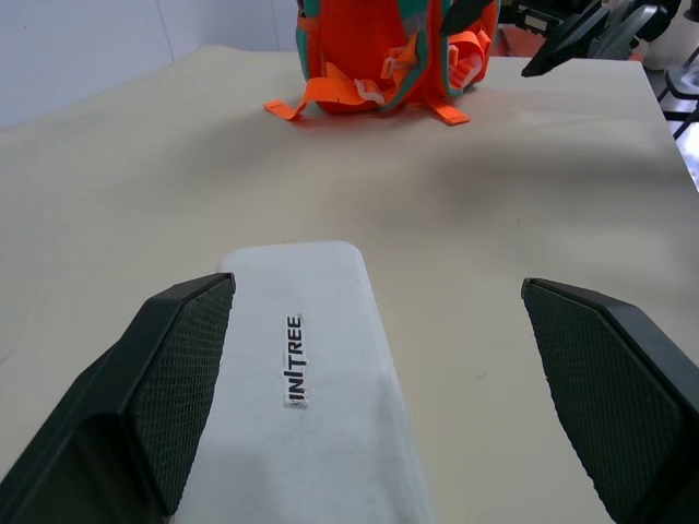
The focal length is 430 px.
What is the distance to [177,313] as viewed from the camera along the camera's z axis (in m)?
0.072

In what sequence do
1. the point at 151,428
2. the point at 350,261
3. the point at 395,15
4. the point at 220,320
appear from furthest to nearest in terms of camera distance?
the point at 395,15, the point at 350,261, the point at 220,320, the point at 151,428

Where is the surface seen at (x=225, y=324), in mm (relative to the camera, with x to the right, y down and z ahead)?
(-28, 14, 98)

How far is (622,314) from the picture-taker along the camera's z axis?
72 mm

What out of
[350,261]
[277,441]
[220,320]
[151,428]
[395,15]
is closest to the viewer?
[151,428]

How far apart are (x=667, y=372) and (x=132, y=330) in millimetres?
81

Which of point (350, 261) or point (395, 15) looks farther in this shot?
point (395, 15)

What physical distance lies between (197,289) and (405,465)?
0.108 metres

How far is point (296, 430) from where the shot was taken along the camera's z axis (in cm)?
16.0

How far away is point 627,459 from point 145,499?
0.244 ft

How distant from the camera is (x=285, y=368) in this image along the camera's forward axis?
7.25 inches

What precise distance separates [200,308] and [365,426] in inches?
3.97

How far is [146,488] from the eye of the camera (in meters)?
0.064

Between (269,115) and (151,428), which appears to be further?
(269,115)

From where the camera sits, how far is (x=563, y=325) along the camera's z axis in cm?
8.4

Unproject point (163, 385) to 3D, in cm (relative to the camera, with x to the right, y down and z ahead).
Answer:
(-2.8, 1.9, 6.5)

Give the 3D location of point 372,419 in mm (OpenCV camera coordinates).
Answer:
(9, 59, 161)

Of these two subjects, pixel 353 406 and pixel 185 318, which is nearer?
pixel 185 318

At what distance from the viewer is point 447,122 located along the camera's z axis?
463mm

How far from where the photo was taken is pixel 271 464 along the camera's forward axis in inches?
5.87

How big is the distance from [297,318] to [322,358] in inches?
1.25

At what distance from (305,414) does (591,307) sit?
11.8 cm

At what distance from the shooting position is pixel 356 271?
0.785 feet
